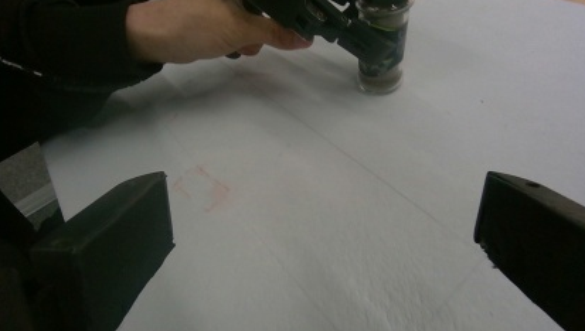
Query: Is point <363, 109> at a shallower depth than point <208, 205>? Return a boolean.
Result: False
Query: Check: point <510, 187> nearer than 10 cm to camera? Return a boolean.
Result: True
Query: Camera distance of point <123, 33>?
Result: 23.4 cm.
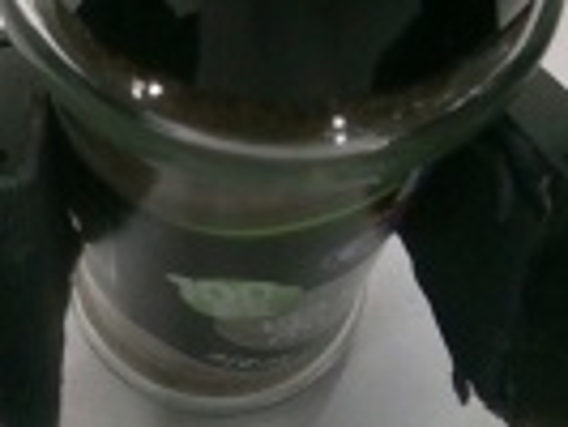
Query: Is point <407, 326> at a shallower depth than point <202, 283>? Return a boolean.
Result: False
Query: Check: point <117, 211> nearer than 20 cm to camera? Return a boolean.
Result: True
Query: Camera distance of point <232, 356>?
Result: 9.8 cm.
